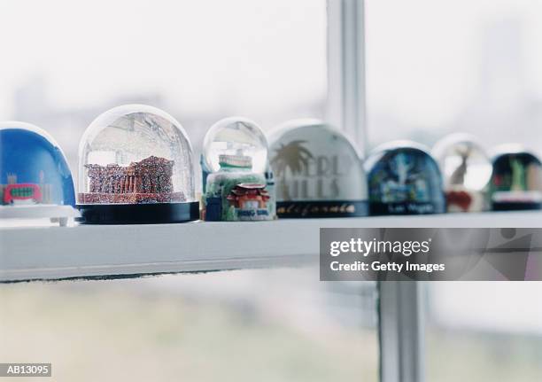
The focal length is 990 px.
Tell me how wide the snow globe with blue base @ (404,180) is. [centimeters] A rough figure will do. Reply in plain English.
To grasp the snow globe with blue base @ (404,180), the gripper must open about 7 cm.

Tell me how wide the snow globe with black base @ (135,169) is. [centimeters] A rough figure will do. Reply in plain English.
To grasp the snow globe with black base @ (135,169), the gripper must open about 8 cm.

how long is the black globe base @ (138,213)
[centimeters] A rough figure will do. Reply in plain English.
The object referred to as the black globe base @ (138,213) is roughly 7 cm long.

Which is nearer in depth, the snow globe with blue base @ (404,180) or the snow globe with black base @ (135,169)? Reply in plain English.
Between the snow globe with blue base @ (404,180) and the snow globe with black base @ (135,169), the one closer to the camera is the snow globe with black base.

